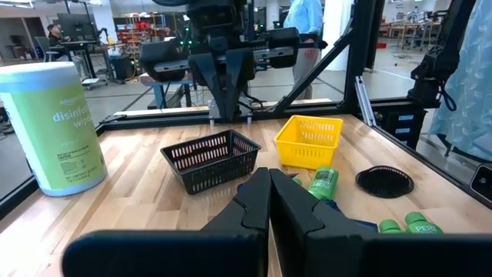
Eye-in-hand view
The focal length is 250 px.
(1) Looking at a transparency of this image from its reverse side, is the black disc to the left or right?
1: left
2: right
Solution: 1
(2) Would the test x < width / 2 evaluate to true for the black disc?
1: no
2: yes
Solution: 1
